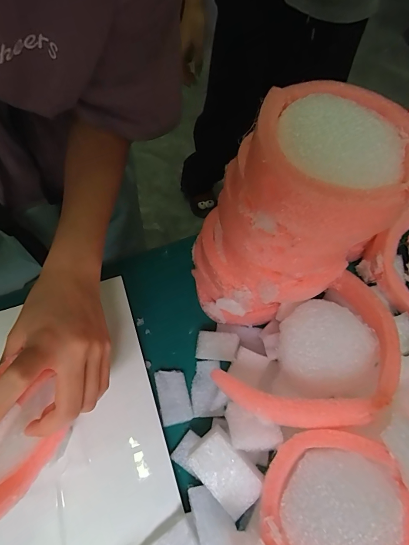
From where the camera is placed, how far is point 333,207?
0.161 m

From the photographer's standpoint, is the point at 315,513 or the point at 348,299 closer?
the point at 315,513

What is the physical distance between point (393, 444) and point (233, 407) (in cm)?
11.0

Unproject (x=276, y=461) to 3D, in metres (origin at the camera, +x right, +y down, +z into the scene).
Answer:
(0.052, 0.137, 0.247)

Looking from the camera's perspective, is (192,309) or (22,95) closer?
(22,95)

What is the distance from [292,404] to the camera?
23.4cm

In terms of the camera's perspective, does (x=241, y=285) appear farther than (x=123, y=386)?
No

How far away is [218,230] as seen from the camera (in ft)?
0.951

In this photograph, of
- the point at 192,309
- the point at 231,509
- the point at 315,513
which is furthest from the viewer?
the point at 192,309

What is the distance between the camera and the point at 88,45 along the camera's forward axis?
0.779 feet

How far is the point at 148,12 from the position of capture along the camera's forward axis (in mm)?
230

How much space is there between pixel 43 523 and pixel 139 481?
0.076m

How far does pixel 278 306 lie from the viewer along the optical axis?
1.049 ft

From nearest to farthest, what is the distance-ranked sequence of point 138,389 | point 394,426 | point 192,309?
point 394,426 < point 138,389 < point 192,309

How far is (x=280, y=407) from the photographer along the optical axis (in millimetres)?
236

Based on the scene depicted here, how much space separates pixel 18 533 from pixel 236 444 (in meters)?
0.177

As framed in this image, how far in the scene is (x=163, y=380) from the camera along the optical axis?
0.316m

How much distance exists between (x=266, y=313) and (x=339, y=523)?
16.6 centimetres

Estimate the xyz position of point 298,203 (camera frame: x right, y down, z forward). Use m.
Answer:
(0.046, -0.034, 0.165)

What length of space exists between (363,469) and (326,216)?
16.3 centimetres

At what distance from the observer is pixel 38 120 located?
37.4cm

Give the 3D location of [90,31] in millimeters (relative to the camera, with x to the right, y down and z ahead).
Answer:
(-79, -168, 227)

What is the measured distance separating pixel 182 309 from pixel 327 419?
176mm
